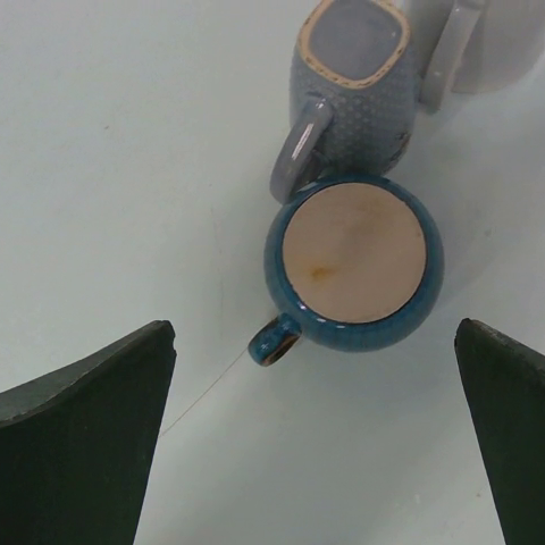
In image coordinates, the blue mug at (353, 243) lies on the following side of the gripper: right.
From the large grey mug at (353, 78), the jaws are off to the left as seen in the photo.
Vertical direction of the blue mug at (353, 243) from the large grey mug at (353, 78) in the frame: down
